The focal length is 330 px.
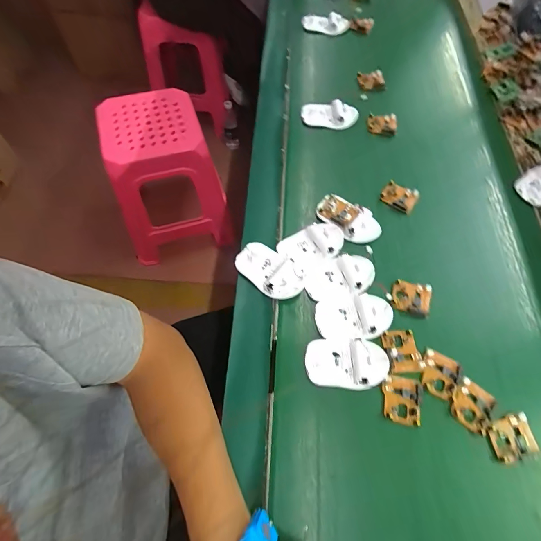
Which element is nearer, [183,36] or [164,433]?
[164,433]

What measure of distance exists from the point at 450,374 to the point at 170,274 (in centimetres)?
107.6

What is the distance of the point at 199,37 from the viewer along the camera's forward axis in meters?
1.316

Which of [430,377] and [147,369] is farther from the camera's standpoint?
[430,377]

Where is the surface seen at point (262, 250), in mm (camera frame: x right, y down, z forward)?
(-11, -28, 457)

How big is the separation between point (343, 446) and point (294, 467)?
2.63 inches

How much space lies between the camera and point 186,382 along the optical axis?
0.353 metres

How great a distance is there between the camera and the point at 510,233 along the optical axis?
1.640ft

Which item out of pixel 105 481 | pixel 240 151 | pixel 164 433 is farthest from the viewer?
pixel 240 151

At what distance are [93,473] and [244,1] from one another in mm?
1300

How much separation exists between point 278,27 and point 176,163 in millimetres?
439

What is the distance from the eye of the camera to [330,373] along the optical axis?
0.394 metres

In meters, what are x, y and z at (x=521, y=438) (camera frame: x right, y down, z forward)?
(0.285, 0.191, 0.371)

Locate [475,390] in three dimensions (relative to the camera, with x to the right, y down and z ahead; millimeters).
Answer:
(246, 144, 393)

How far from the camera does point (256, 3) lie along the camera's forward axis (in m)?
1.055

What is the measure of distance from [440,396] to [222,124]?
1526 millimetres

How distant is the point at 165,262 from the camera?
1292mm

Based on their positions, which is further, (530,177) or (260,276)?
(530,177)

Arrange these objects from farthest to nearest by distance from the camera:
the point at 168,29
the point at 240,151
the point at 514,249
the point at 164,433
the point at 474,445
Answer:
1. the point at 240,151
2. the point at 168,29
3. the point at 514,249
4. the point at 474,445
5. the point at 164,433

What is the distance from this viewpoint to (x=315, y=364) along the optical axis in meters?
0.395

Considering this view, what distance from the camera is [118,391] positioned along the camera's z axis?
0.437 metres

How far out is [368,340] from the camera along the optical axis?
1.364 feet

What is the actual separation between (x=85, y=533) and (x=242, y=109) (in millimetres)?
1590
